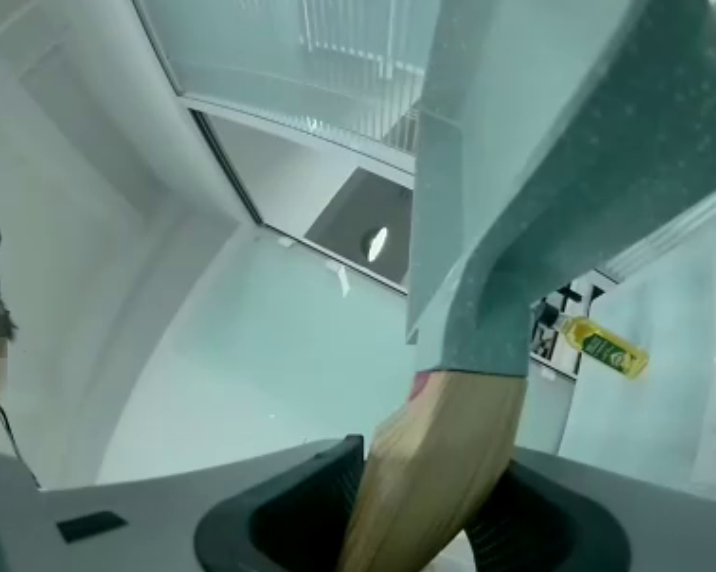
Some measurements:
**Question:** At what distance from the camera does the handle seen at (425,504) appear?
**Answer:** 6.7 cm

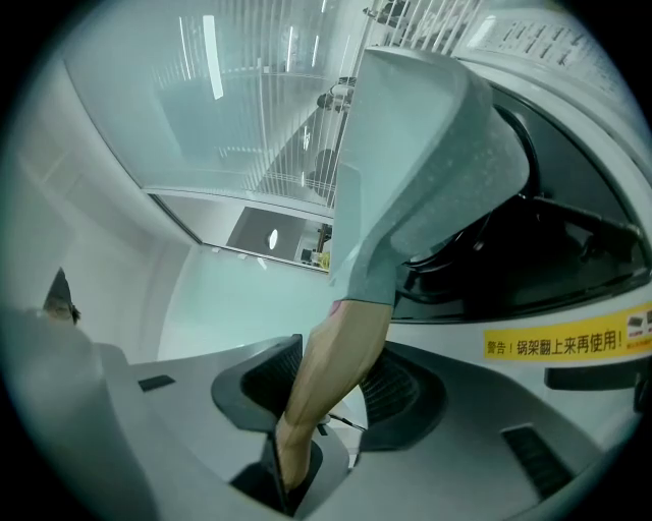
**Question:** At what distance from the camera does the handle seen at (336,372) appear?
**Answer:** 7.1 cm

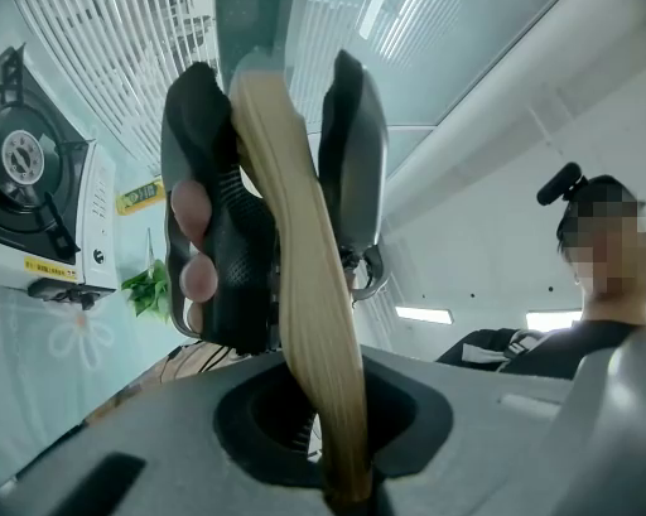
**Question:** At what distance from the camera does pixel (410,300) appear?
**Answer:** 338.1 cm

